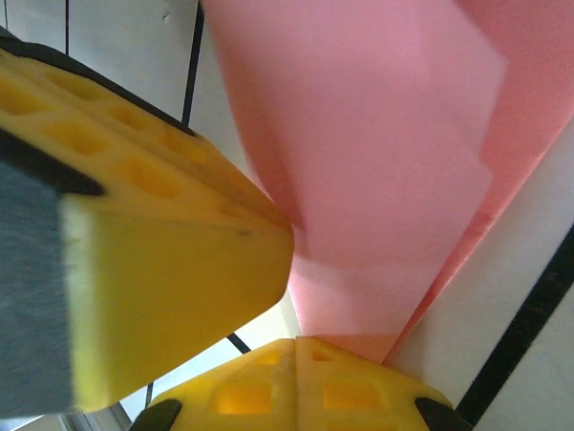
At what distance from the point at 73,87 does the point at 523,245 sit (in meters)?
0.084

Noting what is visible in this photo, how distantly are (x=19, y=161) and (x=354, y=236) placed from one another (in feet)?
0.191

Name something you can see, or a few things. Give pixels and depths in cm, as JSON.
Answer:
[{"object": "folded paper", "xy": [383, 159], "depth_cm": 7.1}]

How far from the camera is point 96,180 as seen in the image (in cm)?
4.8

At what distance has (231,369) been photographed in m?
0.074

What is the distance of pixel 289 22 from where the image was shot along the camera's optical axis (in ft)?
0.268

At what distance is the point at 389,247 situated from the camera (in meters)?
0.074

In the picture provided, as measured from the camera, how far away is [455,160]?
0.063 metres

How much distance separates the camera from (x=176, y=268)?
0.054m

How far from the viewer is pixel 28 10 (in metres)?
0.198

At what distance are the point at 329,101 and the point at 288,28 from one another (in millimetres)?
20

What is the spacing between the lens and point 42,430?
0.257 m

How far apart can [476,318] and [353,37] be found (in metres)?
0.056

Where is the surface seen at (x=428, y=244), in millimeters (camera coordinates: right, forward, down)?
(26, 68, 5)

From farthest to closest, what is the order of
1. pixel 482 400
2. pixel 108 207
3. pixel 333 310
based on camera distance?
pixel 333 310, pixel 482 400, pixel 108 207

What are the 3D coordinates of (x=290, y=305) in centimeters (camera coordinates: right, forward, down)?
(0.1, 9.6, 2.3)

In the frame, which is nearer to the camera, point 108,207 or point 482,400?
point 108,207

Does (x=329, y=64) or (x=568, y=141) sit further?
(x=329, y=64)
